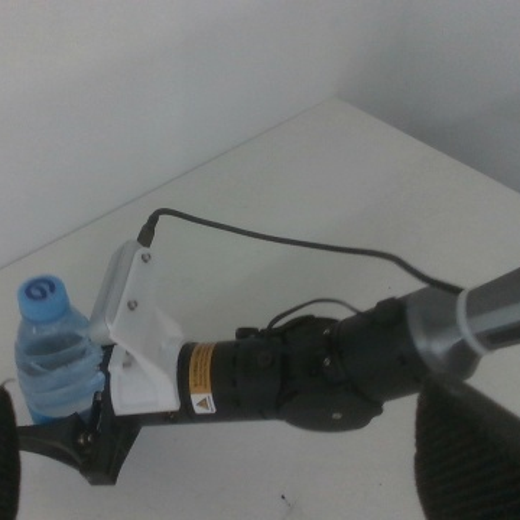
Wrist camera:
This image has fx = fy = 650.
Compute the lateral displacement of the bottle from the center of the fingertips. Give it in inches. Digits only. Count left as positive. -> +3.8
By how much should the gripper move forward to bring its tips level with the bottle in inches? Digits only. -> 11.6
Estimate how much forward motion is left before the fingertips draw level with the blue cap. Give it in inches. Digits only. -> 11.8
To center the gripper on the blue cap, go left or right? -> left
